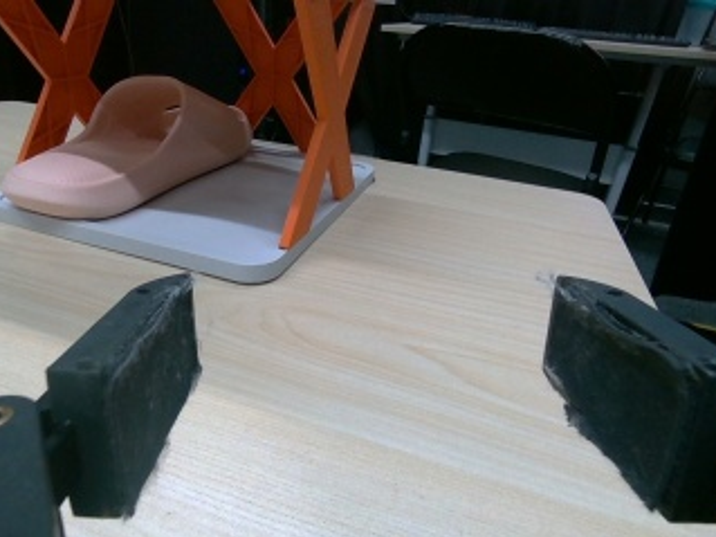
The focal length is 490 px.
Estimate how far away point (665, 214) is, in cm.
205.5
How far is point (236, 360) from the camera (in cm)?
23.3
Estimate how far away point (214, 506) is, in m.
0.165
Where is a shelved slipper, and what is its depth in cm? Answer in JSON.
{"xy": [102, 185], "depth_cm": 33.2}
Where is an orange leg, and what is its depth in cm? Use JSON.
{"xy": [61, 57], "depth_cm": 38.1}
